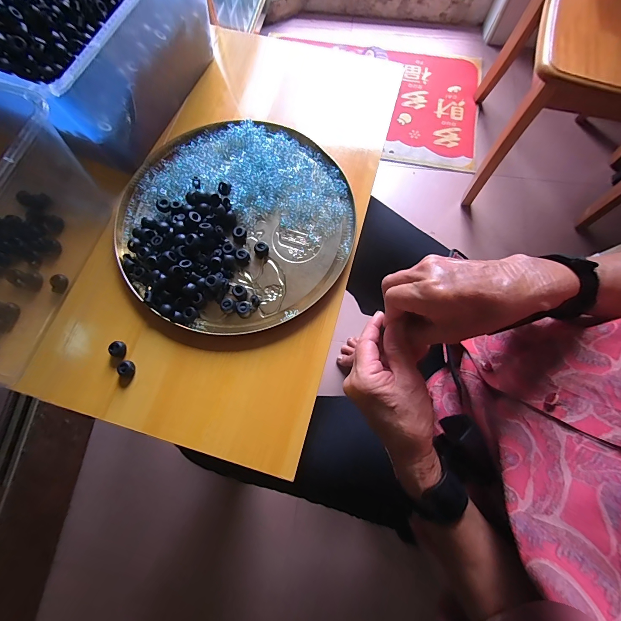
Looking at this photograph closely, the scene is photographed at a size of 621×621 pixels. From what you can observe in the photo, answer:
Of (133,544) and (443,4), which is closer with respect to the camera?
(133,544)

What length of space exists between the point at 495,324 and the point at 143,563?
1.179m

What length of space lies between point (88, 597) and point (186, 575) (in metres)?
0.269

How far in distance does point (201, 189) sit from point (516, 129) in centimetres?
74.5

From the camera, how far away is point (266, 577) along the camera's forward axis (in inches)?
44.19

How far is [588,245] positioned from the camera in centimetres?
97.1

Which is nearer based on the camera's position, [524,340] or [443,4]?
[524,340]

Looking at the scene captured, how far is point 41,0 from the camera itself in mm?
401

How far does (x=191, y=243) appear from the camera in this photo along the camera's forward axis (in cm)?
36.5

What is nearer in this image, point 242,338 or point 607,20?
point 242,338

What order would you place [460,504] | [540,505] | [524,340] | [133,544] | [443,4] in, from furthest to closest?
[443,4] → [133,544] → [524,340] → [460,504] → [540,505]

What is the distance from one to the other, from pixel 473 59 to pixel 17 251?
1.526m

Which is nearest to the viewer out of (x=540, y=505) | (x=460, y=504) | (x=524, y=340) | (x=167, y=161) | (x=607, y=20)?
(x=540, y=505)

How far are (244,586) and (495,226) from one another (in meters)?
1.460

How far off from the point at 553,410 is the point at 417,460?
4.99 inches

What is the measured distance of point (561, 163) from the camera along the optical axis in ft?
3.299

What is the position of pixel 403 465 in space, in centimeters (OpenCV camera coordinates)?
(8.3, 13.7, 27.8)

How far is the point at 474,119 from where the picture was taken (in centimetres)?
109.7

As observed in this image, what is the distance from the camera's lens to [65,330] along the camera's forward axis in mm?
370

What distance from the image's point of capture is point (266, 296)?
14.87 inches

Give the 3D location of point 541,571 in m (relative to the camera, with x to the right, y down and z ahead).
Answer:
(0.155, 0.175, 0.211)

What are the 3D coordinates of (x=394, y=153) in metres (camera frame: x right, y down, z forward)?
(0.281, -0.526, 1.049)

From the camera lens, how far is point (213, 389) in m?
0.357
